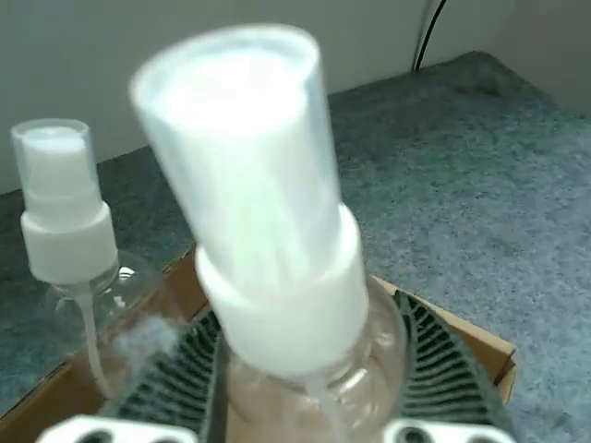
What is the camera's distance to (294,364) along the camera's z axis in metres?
0.094

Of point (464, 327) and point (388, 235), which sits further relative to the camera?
point (388, 235)

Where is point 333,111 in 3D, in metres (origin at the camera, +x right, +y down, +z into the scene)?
(0.025, -0.099, 0.373)

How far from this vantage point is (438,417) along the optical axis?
8.2cm

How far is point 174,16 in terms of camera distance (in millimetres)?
299

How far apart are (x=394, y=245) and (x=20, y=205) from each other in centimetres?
27.0

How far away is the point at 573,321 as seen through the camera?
22.0cm

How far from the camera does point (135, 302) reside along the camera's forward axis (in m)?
0.138

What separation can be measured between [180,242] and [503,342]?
197 mm

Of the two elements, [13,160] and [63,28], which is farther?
[13,160]

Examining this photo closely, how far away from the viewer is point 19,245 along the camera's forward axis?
27.8cm

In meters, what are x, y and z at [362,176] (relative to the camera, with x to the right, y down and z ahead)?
(0.042, -0.034, 0.309)

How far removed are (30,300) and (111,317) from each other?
14.9cm

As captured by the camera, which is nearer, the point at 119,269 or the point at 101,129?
the point at 119,269

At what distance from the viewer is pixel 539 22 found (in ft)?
1.512

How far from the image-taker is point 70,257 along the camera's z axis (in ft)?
0.381

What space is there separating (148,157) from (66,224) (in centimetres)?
24.2
